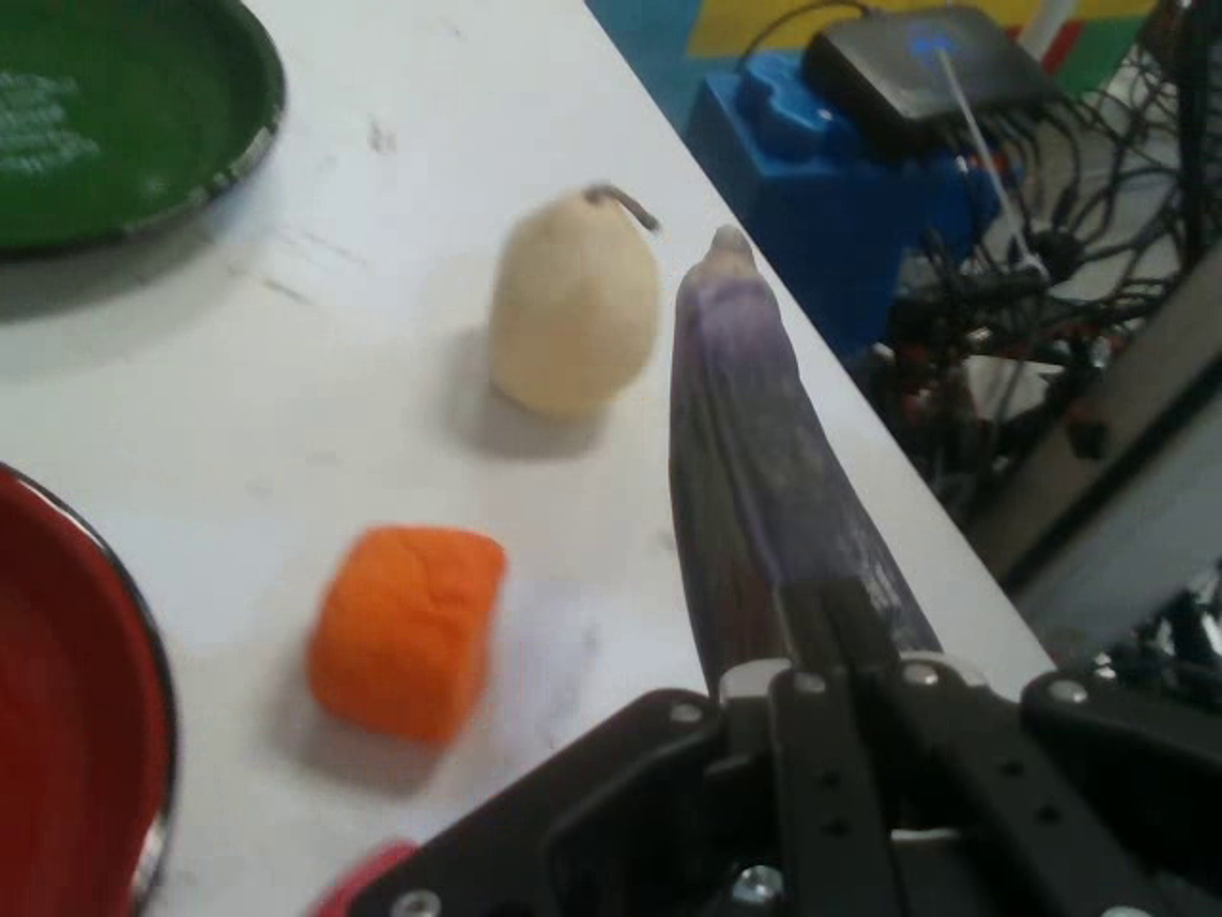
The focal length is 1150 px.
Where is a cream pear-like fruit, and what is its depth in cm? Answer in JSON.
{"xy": [573, 306], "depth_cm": 39.7}
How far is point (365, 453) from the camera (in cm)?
42.0
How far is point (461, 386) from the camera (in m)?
0.45
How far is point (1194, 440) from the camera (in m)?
0.62
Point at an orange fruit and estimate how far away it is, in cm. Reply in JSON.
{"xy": [405, 631], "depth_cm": 32.1}
